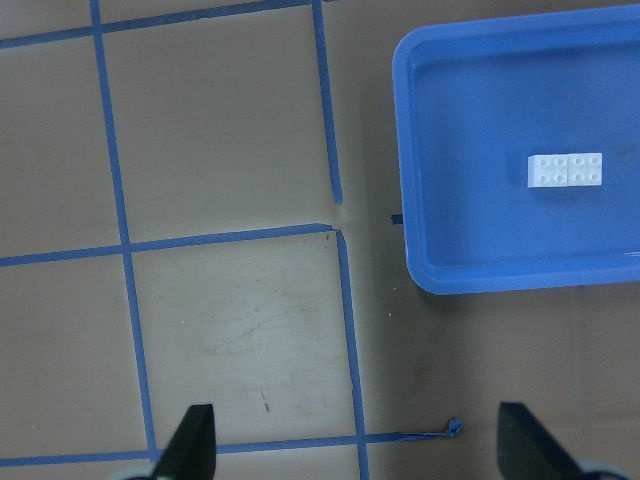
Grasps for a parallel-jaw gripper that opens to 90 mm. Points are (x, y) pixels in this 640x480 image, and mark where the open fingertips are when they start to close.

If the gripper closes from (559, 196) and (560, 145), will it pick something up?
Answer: Yes

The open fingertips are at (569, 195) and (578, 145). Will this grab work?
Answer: Yes

